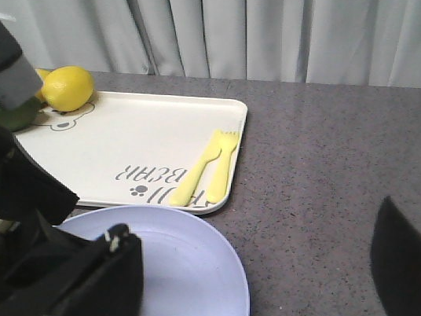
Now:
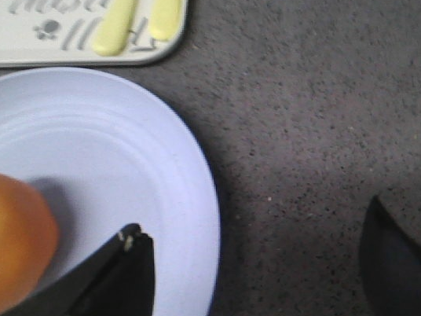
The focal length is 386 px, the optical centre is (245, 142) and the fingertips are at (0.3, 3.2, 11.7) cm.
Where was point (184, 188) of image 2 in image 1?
[222, 288]
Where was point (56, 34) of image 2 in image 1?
[144, 193]
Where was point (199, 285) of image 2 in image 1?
out of view
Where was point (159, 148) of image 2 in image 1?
[207, 263]
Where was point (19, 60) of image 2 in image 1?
[117, 202]
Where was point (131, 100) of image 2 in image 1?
[191, 229]
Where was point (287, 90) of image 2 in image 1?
[294, 241]
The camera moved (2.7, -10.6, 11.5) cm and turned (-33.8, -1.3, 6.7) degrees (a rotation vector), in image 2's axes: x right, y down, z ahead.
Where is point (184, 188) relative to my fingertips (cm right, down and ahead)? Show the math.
In image 1: (222, 288)
Lens distortion: small
Corrected for the turn = (222, 288) rotated by (33.8, 1.3, -6.7) degrees = (235, 54)
Shift in y = 54 - 188 = -134 px
Pixels from centre = 54 - 142 = -88 px
Depth = (focal length * move down - pixels from centre * move ahead) / shift = (386 * (-10.6) - (-88) * 11.5) / (-134) = (-4091.6 - (-1012)) / (-134) = -3079.6 / (-134) = 23.0 cm
Right of the camera = (x - centre x) * depth / focal length = (184 - 245) * 23.0 / 386 = -3.6 cm
Down from the camera = (y - centre y) * depth / focal length = (188 - 142) * 23.0 / 386 = 2.7 cm
Offset = (right, down, depth) - fingertips = (-3.6, 2.7, 23.0) - (0.3, 3.2, 11.7) = (-3.9, -0.5, 11.3) cm
Between the fingers? no
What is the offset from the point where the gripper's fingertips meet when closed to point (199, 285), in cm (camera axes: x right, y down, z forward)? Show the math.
In image 1: out of view, so can't triangulate
Estimated depth ~ 20.1 cm
Right of the camera = (x - centre x) * depth / focal length = (199 - 245) * 20.1 / 386 = -2.4 cm
Down from the camera = (y - centre y) * depth / focal length = (285 - 142) * 20.1 / 386 = 7.4 cm
Offset = (right, down, depth) - fingertips = (-2.4, 7.4, 20.1) - (0.3, 3.2, 11.7) = (-2.7, 4.2, 8.4) cm
Between the fingers? no
